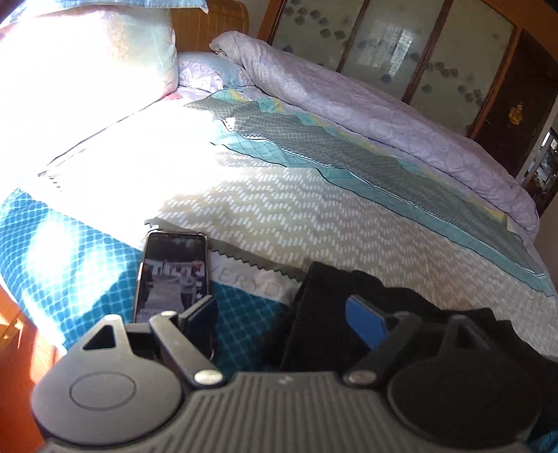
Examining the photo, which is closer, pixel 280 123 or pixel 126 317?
pixel 126 317

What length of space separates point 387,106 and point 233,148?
90.3 cm

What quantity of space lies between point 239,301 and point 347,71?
2.230 m

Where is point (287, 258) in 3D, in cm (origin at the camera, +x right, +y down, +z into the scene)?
(0.2, 2.3, 32.6)

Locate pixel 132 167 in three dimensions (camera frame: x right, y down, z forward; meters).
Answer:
(-0.255, -0.121, 0.368)

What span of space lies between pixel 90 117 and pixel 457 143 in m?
1.376

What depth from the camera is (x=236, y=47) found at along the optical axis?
0.876m

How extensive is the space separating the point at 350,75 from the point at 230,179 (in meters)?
2.023

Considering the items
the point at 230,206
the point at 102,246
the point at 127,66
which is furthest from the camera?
the point at 127,66

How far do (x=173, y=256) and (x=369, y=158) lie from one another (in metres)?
0.609

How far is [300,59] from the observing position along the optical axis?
1257 mm

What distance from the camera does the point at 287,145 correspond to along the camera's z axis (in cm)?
56.8

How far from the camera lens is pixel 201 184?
0.387 metres

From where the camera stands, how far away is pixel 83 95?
13.86 inches

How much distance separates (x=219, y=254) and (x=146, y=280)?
93 mm

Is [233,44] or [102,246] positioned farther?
[233,44]

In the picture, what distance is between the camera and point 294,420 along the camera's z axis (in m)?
0.046

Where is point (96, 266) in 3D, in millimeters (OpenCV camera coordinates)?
(-203, 28, 226)

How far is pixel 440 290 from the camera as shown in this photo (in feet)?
1.228

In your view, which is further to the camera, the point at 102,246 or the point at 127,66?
the point at 127,66

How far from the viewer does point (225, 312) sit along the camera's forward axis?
245 mm

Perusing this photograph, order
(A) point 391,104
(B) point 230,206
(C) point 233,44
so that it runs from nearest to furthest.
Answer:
1. (B) point 230,206
2. (C) point 233,44
3. (A) point 391,104

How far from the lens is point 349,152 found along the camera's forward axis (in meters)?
0.659
